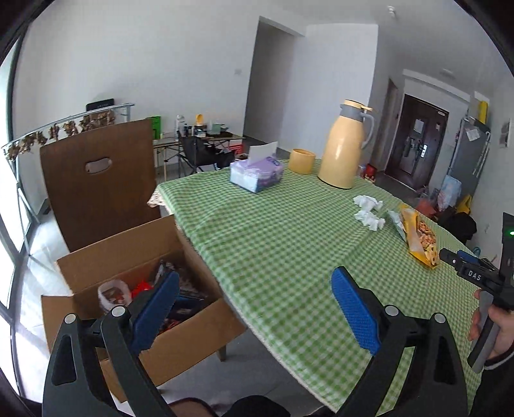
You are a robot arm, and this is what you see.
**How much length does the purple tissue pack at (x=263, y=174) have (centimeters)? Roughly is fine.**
About 16 centimeters.

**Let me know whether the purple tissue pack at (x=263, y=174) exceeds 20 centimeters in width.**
No.

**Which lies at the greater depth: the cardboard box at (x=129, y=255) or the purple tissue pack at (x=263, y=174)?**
The purple tissue pack.

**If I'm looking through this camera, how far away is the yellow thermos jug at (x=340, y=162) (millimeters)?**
About 602 millimeters.

